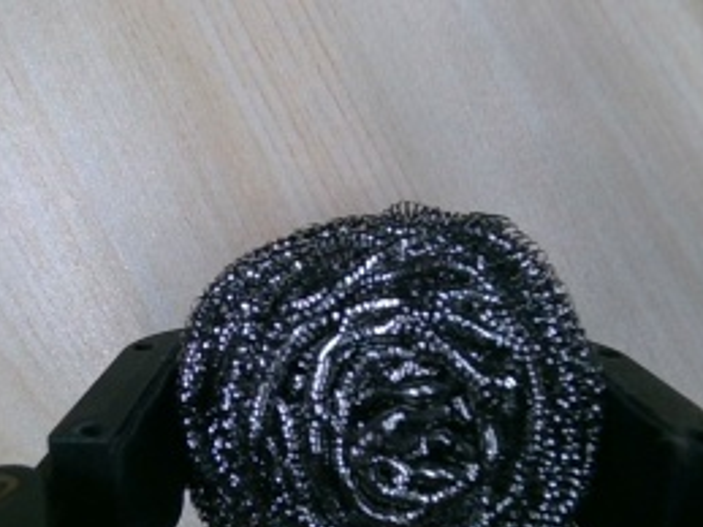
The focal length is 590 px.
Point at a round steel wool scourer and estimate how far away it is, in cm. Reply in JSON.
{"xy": [392, 381], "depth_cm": 6.1}
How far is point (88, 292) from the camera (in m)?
0.111
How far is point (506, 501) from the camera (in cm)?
6.3
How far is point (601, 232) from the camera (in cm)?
10.8
